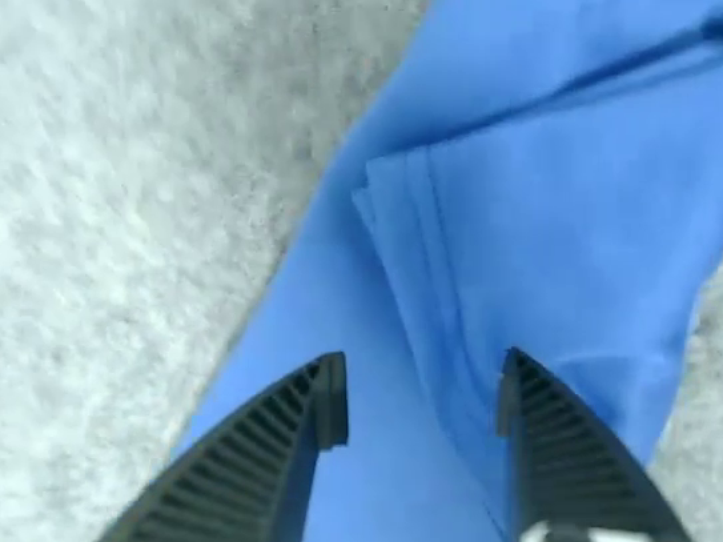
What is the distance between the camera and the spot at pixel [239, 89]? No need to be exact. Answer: The depth is 7 in.
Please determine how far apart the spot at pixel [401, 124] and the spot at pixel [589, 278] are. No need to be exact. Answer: It comes to 3 in.
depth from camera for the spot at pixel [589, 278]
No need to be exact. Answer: Depth: 7 in.
